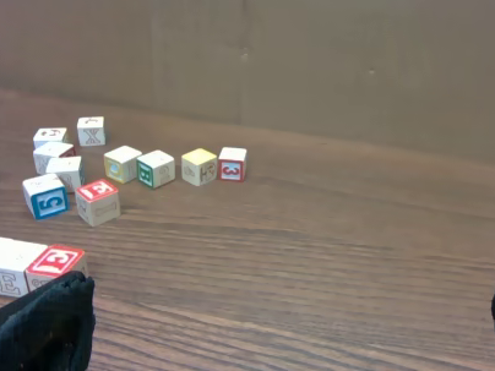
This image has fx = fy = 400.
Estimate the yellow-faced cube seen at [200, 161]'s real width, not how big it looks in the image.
around 4.0 cm

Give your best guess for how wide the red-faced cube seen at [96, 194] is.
around 4.1 cm

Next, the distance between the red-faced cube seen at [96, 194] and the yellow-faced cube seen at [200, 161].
around 11.6 cm

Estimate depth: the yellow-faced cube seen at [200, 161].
around 45.8 cm

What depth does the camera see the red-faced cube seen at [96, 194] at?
around 37.9 cm

